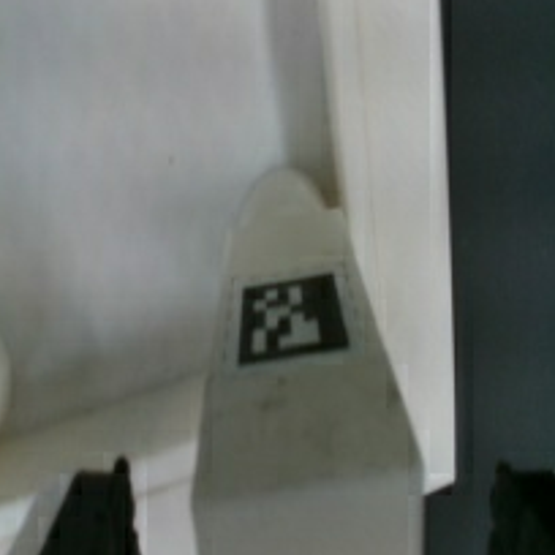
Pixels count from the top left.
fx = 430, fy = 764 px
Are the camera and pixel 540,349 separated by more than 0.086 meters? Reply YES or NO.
YES.
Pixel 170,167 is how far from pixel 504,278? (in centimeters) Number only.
12.1
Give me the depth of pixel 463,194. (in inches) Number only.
5.9
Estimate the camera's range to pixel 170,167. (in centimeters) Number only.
14.0
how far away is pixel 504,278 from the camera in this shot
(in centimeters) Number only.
15.7
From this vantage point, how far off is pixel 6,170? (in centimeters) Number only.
13.8
